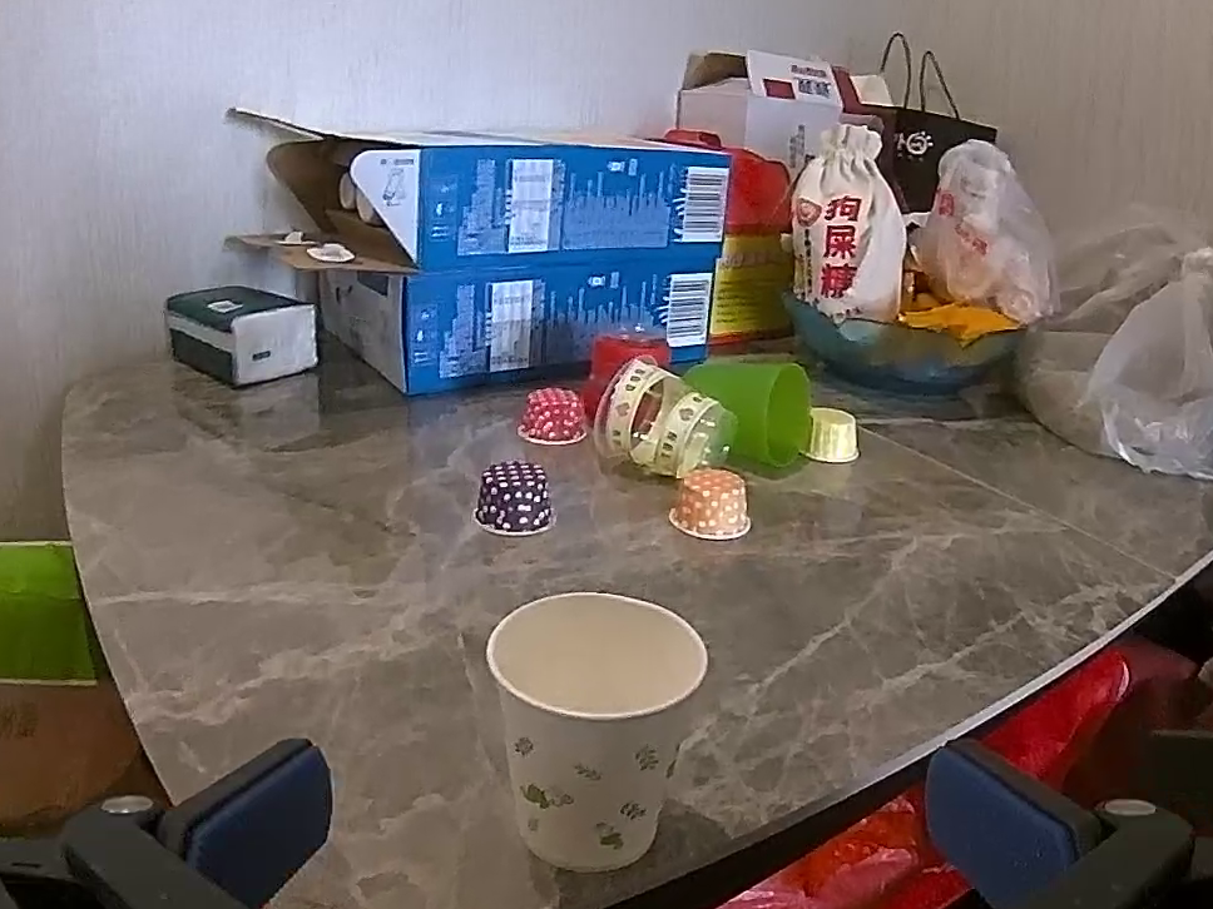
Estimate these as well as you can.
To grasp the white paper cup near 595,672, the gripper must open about 6 cm.
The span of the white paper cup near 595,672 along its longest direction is 10 cm.
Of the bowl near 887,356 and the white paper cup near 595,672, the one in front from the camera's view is the white paper cup.
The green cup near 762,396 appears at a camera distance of 62 cm.
